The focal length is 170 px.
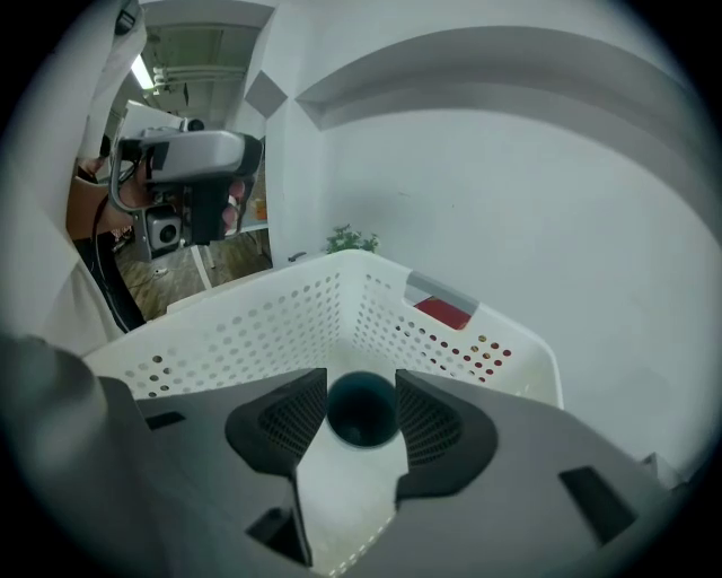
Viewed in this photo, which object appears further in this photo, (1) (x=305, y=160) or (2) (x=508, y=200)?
(1) (x=305, y=160)

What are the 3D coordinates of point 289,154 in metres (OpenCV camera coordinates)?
(-0.355, -0.655, 0.697)

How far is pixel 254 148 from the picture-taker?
7.4 cm

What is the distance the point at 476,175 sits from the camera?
1.200 feet

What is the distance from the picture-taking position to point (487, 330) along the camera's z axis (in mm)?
146

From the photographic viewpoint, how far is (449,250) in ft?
1.635

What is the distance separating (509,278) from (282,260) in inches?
46.13

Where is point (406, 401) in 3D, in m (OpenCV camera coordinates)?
(0.028, 0.071, 0.089)

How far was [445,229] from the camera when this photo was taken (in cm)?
48.9

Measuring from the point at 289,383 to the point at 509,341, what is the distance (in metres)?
0.194

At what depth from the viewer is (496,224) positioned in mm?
373

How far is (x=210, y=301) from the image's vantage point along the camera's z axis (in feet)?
0.378

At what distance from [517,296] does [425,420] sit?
0.515 m

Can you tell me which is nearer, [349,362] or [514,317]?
[349,362]

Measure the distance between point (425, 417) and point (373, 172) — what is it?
738mm

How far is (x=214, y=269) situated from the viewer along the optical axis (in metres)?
1.851

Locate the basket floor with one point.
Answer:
(337, 475)
